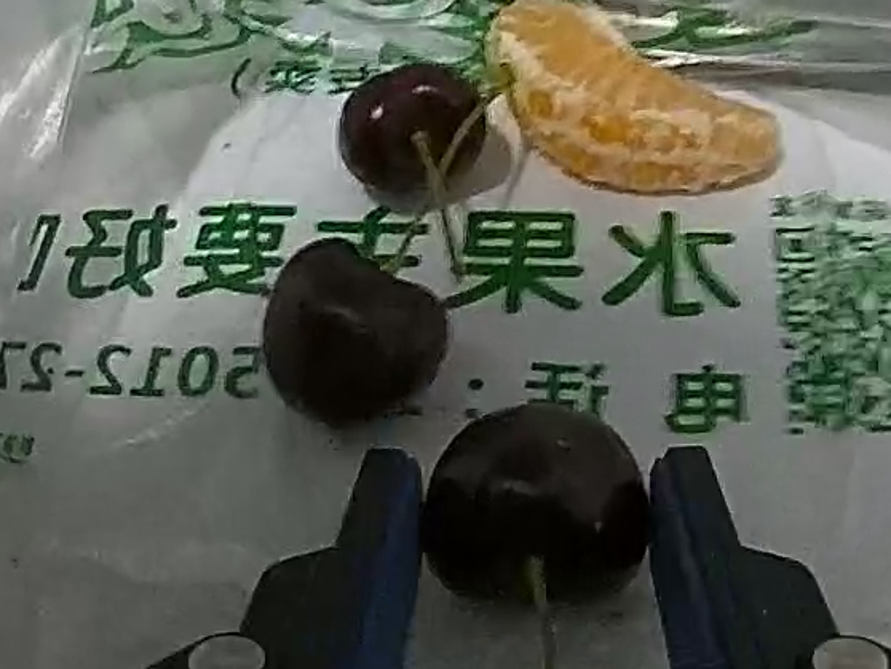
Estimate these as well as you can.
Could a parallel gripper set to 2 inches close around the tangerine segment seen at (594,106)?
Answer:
yes
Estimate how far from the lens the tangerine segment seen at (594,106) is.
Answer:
roughly 6.8 inches
